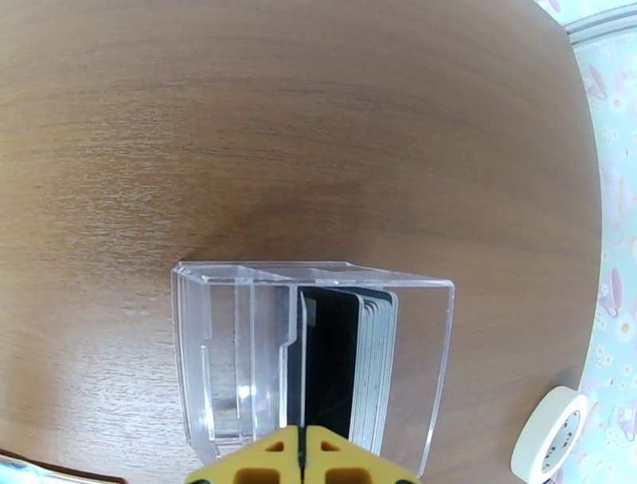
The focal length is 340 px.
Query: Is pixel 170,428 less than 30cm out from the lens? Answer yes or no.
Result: yes
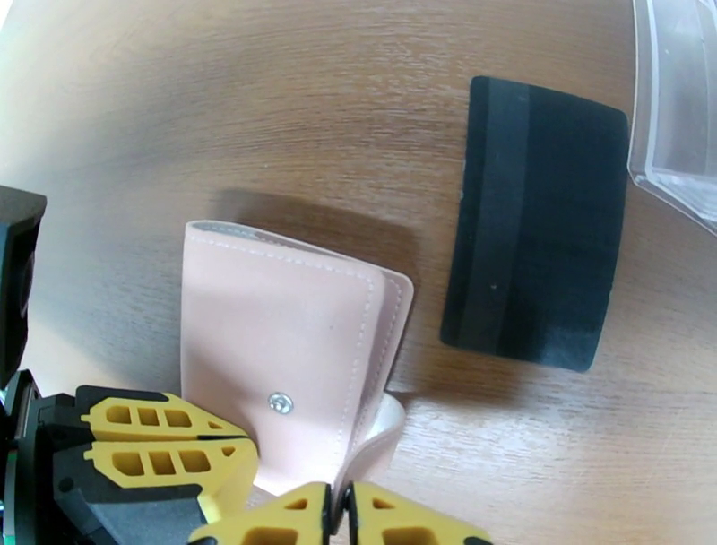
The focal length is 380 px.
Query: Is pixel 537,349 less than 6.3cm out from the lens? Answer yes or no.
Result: no
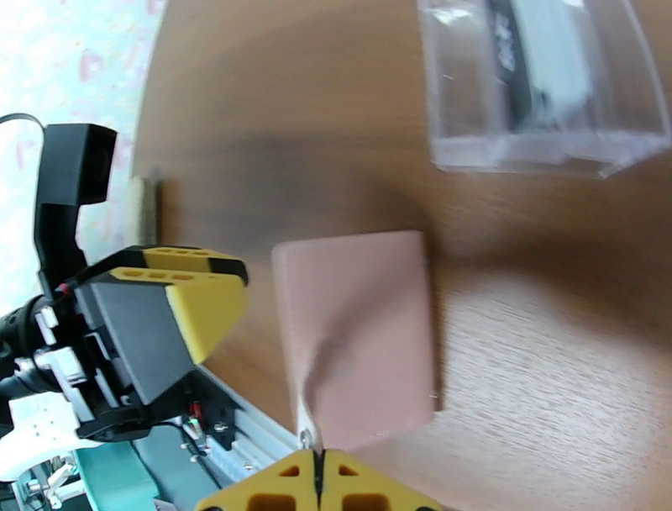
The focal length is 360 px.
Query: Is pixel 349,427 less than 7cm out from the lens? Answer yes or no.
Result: no
